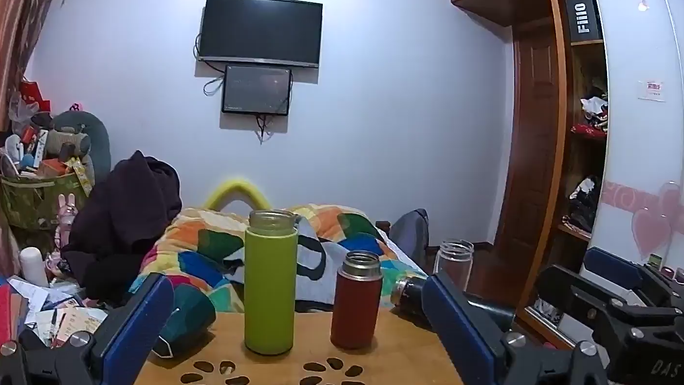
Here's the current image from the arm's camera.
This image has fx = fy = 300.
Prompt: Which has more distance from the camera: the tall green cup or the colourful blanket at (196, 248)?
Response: The colourful blanket

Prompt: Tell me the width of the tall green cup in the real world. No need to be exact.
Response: 6 cm

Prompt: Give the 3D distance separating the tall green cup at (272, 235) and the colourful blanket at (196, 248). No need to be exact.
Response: 60 cm

